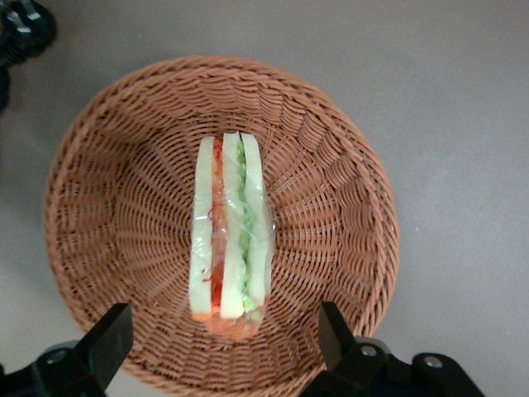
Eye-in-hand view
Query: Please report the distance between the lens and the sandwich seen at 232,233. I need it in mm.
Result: 200 mm
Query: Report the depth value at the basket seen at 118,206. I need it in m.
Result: 0.305 m
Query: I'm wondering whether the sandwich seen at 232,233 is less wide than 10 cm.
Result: yes
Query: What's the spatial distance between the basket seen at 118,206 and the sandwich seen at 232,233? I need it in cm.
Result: 16.1 cm
